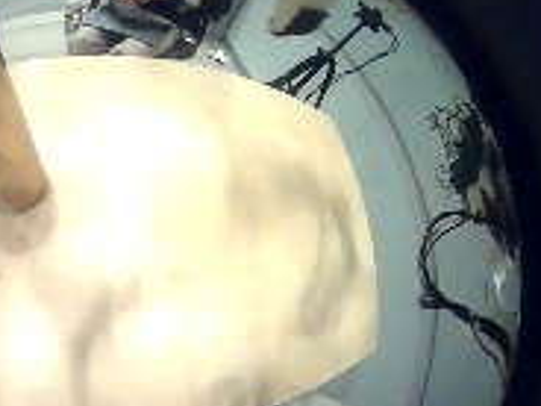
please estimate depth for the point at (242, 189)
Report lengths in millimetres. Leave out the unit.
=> 451
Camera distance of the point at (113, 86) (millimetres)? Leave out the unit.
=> 361
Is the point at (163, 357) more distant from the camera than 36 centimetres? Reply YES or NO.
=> NO
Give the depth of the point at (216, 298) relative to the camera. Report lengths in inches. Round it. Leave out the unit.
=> 13
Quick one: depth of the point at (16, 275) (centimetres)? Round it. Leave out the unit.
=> 14
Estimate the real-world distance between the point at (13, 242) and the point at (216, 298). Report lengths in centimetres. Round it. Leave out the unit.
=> 33
